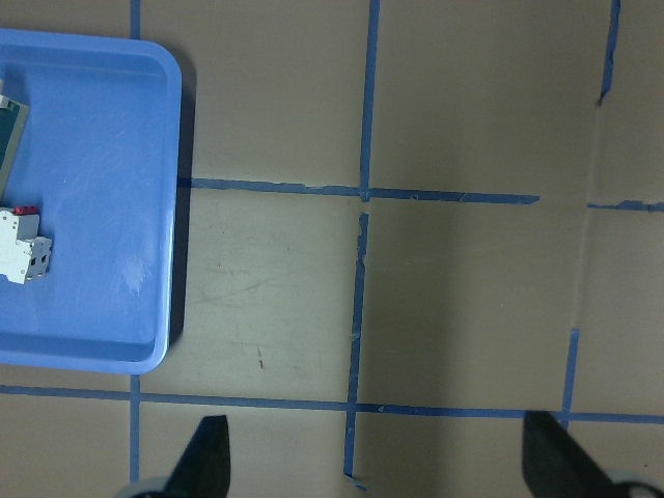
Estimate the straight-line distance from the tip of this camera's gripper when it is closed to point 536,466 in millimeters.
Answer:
51

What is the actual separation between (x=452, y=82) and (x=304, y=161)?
174 millimetres

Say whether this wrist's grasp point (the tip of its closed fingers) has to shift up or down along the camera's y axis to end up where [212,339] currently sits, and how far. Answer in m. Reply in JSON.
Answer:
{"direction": "down", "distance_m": 0.042}

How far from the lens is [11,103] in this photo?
0.471 metres

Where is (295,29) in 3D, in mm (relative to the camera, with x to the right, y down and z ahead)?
(-42, -222, 487)

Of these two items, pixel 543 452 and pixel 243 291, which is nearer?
pixel 543 452

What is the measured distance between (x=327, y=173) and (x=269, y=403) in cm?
26.2

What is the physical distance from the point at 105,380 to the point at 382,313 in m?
0.315

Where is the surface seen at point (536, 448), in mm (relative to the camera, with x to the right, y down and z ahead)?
(57, 57, 135)

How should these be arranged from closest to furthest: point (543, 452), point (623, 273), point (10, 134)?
point (543, 452) < point (10, 134) < point (623, 273)

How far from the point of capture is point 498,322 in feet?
1.732

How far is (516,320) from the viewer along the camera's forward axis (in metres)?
0.528

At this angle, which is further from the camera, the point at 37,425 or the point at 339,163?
the point at 37,425

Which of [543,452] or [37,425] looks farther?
[37,425]

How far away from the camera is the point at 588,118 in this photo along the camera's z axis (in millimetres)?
502

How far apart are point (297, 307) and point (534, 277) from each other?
0.855 feet

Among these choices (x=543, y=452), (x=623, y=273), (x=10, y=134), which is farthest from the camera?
(x=623, y=273)

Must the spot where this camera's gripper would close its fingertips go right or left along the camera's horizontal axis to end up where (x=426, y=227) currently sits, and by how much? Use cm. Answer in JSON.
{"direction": "right", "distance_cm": 8.5}

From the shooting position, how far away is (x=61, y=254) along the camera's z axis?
50.9 cm

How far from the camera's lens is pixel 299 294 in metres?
0.522

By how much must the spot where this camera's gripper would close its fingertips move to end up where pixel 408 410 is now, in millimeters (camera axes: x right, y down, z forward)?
(69, 124, 379)

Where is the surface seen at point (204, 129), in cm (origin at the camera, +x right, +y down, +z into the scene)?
(-13.6, -12.3, 49.8)

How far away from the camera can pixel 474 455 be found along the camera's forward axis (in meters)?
0.548

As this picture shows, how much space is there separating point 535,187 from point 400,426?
0.992 ft

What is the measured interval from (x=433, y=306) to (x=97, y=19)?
0.458 meters

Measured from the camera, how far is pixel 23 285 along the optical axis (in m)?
0.513

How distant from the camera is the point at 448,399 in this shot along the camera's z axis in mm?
539
